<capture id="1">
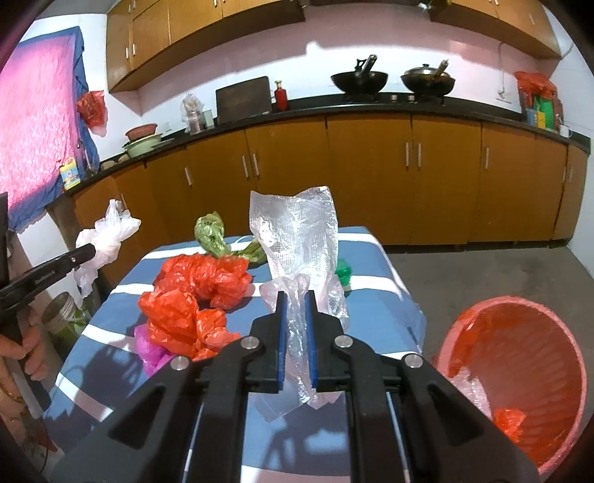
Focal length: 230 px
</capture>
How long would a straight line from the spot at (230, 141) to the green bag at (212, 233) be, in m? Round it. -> 0.78 m.
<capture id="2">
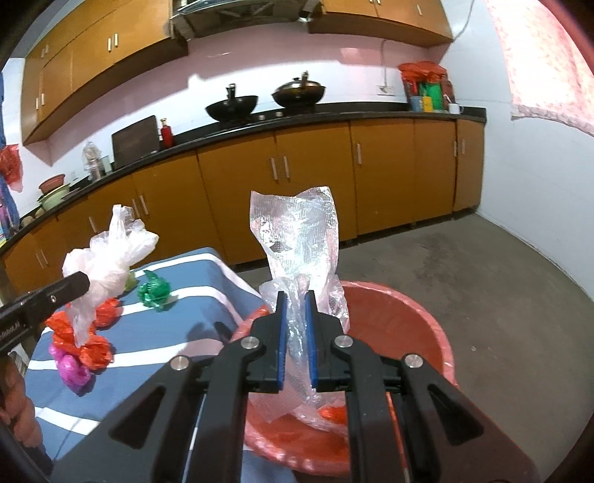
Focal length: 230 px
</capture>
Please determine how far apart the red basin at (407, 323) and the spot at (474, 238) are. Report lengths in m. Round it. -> 1.33 m.
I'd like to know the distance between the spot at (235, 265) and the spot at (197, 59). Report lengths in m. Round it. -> 1.47 m.
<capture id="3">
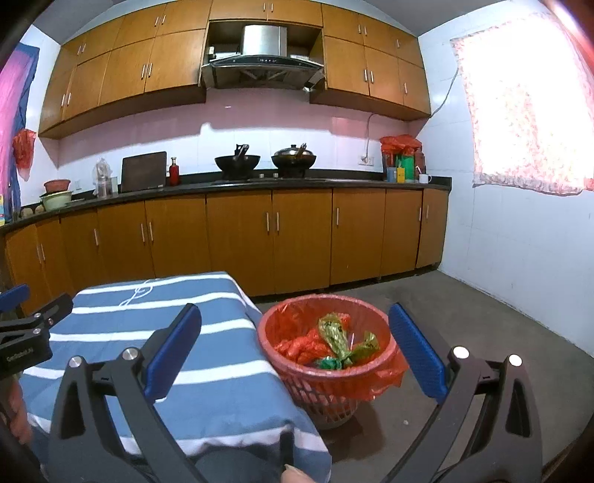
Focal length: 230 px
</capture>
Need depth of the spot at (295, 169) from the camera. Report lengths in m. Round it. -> 1.51 m.
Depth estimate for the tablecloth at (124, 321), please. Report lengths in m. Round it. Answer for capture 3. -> 0.39 m.
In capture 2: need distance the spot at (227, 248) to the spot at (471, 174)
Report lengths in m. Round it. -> 1.70 m.
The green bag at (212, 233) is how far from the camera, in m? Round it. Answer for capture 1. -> 0.40 m.
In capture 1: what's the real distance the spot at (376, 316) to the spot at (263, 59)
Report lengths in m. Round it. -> 1.67 m.
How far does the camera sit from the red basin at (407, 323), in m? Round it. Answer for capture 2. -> 0.28 m.
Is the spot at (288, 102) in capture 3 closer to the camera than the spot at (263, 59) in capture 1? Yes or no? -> No.
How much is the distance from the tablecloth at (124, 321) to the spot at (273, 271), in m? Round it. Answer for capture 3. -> 1.03 m.
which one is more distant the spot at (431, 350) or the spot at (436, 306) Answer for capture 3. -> The spot at (436, 306).
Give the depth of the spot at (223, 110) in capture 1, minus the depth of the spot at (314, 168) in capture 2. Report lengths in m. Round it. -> 0.30 m.
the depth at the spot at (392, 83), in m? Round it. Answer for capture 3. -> 1.47 m.
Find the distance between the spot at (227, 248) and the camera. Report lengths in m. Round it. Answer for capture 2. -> 1.18 m.
